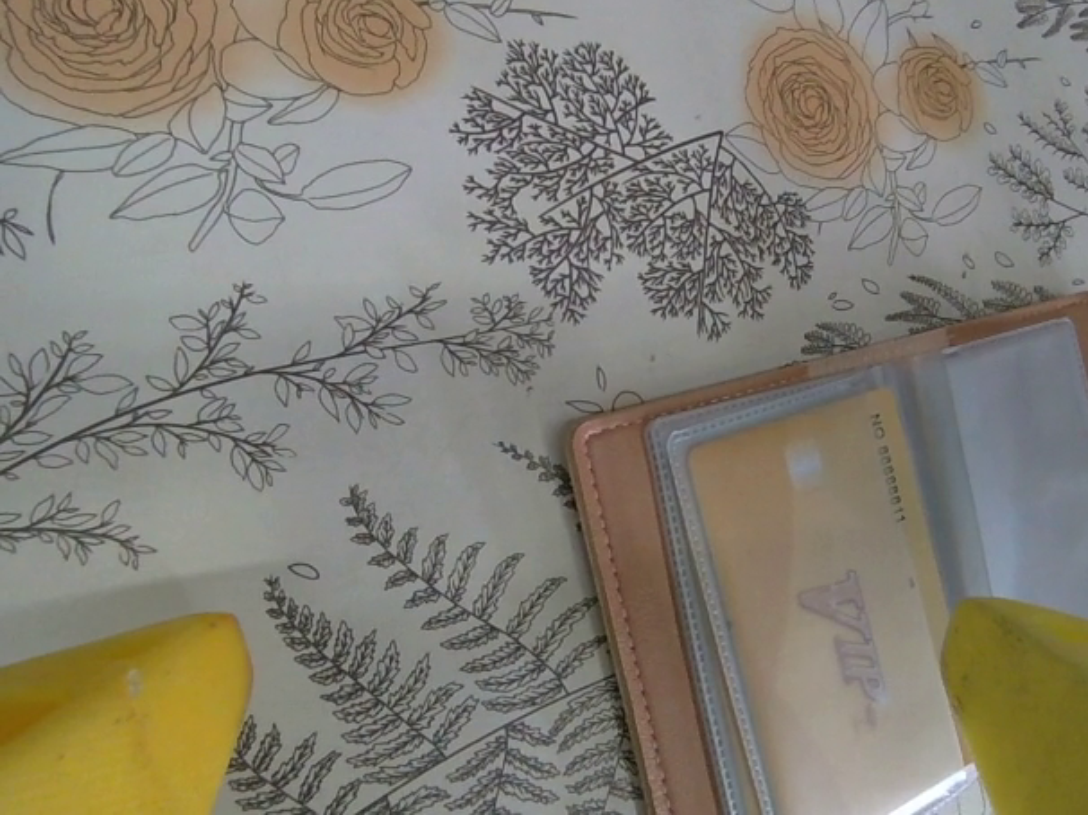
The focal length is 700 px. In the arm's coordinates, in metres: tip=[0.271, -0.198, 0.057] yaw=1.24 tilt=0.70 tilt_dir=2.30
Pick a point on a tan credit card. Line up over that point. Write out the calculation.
Tan credit card: at (816, 528)
Going straight down, the gripper lands at: (509, 598)
Gap right in the picture ≈ 0.062 m
Gap up in the picture ≈ 0.011 m
Picture right, in the arm's axes = (cos(yaw), sin(yaw)) = (cos(1.24), sin(1.24)) = (0.325, 0.946)
Picture up, in the arm's axes = (-sin(yaw), cos(yaw)) = (-0.946, 0.325)
Move = gap right × picture right + gap up × picture up = 0.062 × (0.325, 0.946) + 0.011 × (-0.946, 0.325) = (0.010, 0.062) m
Goal = tip + move = (0.271, -0.198) + (0.010, 0.062) = (0.281, -0.136) m
Distance to move = √(0.010² + 0.062²) = 0.063 m
Lined up before moving (within 0.02 m)? 0.063 ≥ 0.02, so no
